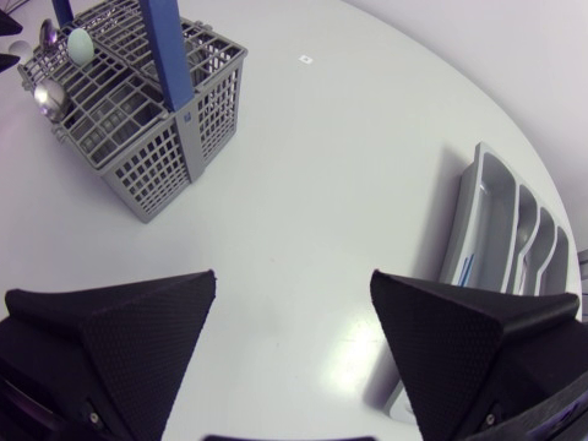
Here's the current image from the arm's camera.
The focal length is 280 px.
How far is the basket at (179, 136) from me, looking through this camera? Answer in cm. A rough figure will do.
18 cm.
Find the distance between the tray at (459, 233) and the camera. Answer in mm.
272 mm.
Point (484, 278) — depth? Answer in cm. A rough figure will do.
29 cm.
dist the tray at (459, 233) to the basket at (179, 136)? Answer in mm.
292 mm.
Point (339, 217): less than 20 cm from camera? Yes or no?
No.
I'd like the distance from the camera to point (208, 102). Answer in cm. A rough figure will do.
19 cm.
